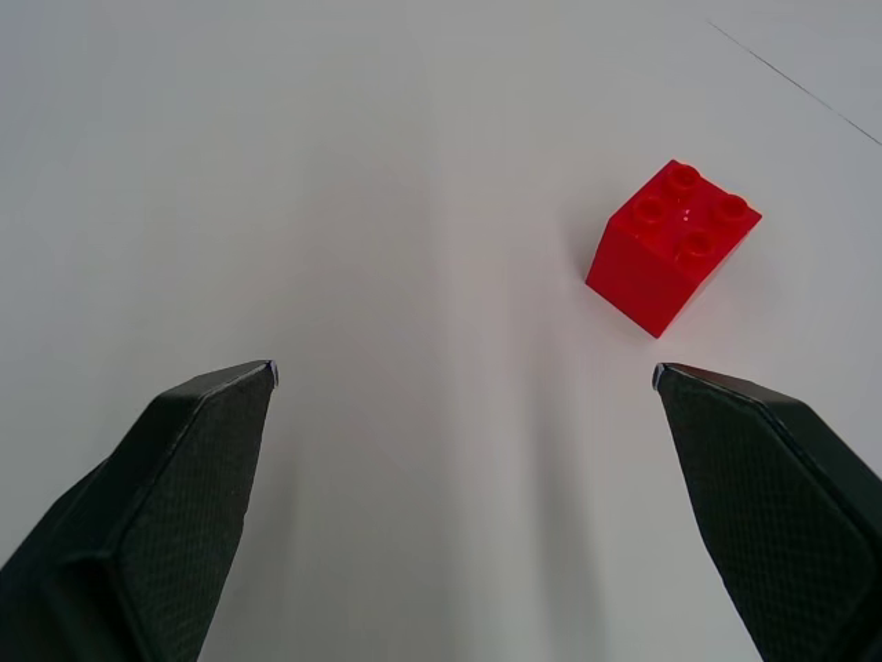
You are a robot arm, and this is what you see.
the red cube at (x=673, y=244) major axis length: 4.4 centimetres.
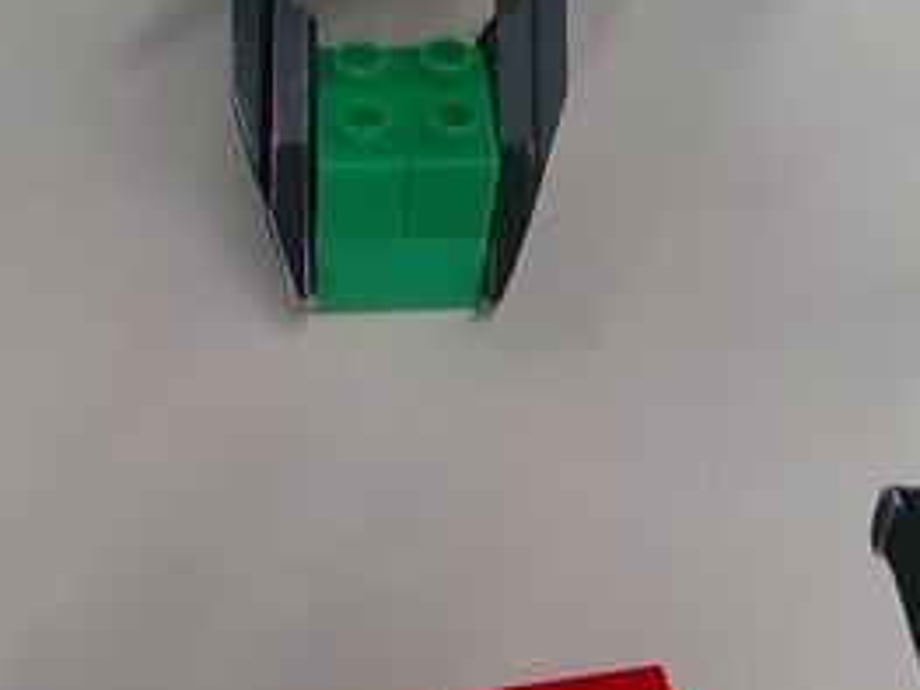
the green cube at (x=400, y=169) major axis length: 4.6 centimetres.
